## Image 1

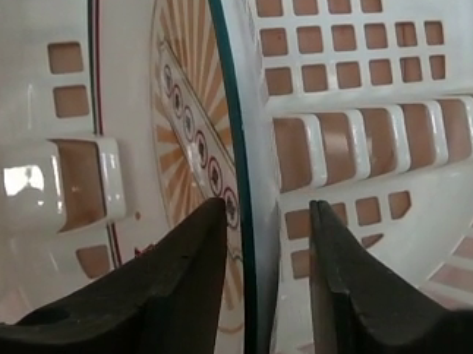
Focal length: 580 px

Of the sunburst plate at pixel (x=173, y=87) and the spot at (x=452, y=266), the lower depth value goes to the sunburst plate at pixel (x=173, y=87).
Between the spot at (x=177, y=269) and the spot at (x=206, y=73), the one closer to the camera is the spot at (x=177, y=269).
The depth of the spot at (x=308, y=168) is 0.28 m.
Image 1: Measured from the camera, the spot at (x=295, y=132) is 0.27 m away.
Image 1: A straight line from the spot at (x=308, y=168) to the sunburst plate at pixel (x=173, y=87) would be 0.09 m long.
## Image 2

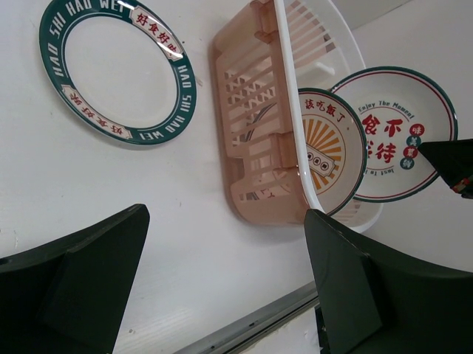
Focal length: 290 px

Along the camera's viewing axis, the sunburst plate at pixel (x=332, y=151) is 0.41 m out.
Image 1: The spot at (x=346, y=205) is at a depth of 0.32 m.
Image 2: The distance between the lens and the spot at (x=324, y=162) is 0.42 m.
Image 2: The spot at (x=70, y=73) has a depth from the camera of 0.31 m.
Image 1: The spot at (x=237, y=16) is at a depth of 0.10 m.
